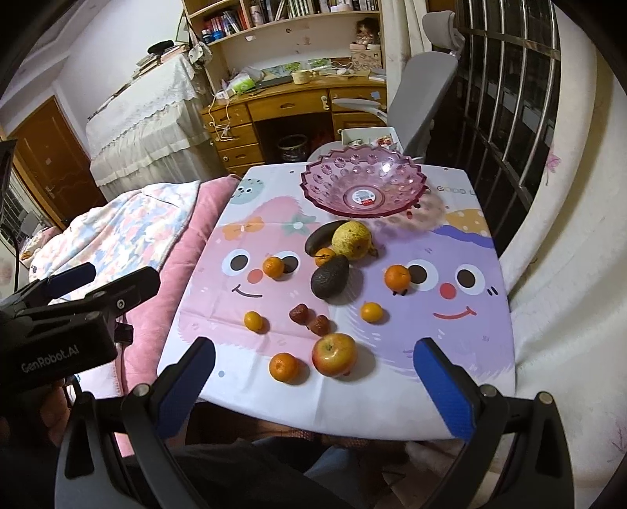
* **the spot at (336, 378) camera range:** 0.337 metres
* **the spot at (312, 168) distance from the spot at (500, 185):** 0.551 metres
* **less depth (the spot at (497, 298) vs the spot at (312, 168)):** the spot at (497, 298)
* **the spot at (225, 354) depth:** 0.385 metres
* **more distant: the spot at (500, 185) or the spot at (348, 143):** the spot at (348, 143)
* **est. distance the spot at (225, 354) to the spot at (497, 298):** 0.505 metres
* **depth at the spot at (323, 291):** 0.381 metres
